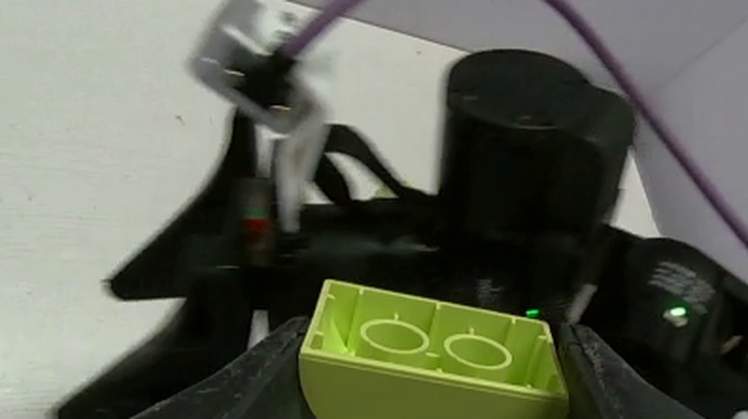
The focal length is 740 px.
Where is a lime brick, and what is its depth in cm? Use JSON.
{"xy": [442, 410], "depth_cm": 12.8}
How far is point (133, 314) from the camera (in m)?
0.53
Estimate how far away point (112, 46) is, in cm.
62.0
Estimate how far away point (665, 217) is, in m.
1.02
